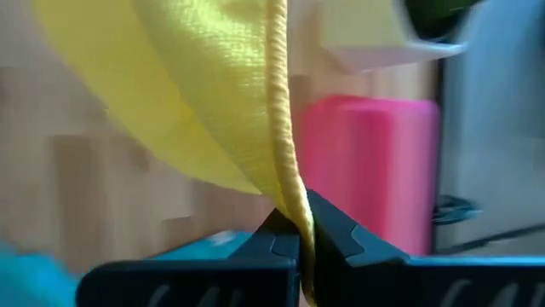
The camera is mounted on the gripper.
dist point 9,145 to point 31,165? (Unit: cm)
2.4cm
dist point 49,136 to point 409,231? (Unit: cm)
49.7cm
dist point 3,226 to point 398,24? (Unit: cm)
43.3cm
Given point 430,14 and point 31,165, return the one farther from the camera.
point 430,14
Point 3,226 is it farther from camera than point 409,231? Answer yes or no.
no
